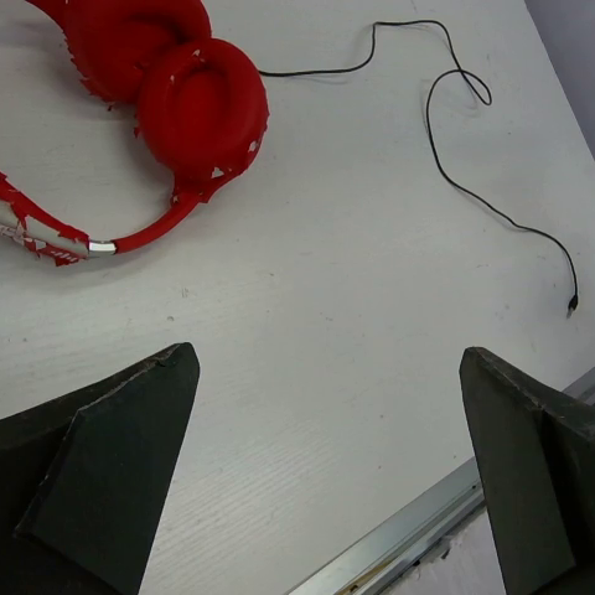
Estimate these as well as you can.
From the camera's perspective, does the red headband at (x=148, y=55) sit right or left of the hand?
left
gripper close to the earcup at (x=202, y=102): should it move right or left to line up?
left
